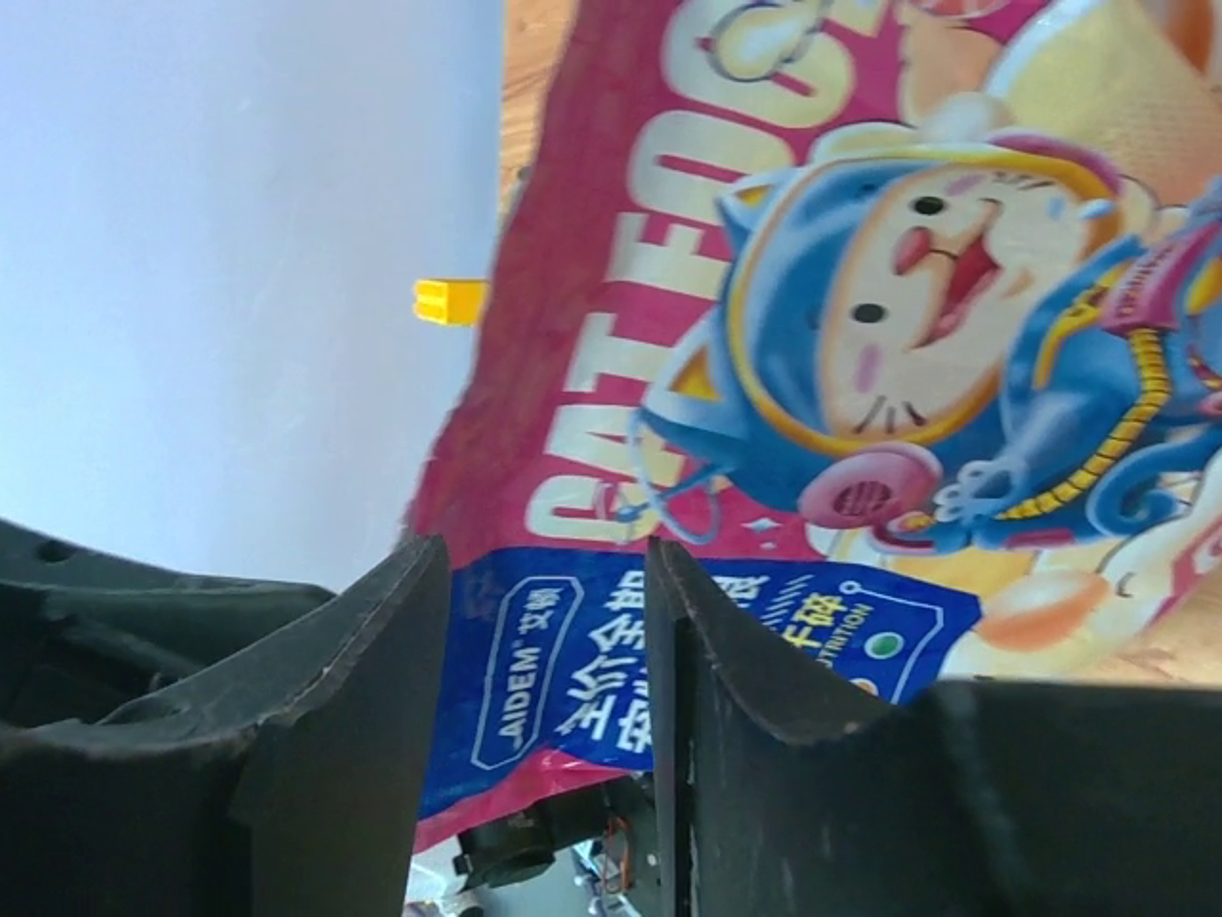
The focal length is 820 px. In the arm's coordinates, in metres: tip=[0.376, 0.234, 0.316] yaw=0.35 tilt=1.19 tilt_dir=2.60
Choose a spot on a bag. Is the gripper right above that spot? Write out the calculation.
Bag: at (932, 339)
Going straight down, the gripper lands at: (923, 505)
Offset right in the picture ≈ 0.015 m
Offset up in the picture ≈ 0.041 m
Picture right, in the arm's axes = (cos(yaw), sin(yaw)) = (cos(0.35), sin(0.35)) = (0.939, 0.343)
Picture up, in the arm's axes = (-sin(yaw), cos(yaw)) = (-0.343, 0.939)
Move = offset right × picture right + offset up × picture up = 0.015 × (0.939, 0.343) + 0.041 × (-0.343, 0.939) = (0.000, 0.044) m
New position = tip + move = (0.376, 0.234) + (0.000, 0.044) = (0.376, 0.278) m
Length of the move = √(0.000² + 0.044²) = 0.044 m
Lined up (within 0.02 m)? 0.044 ≥ 0.02, so no
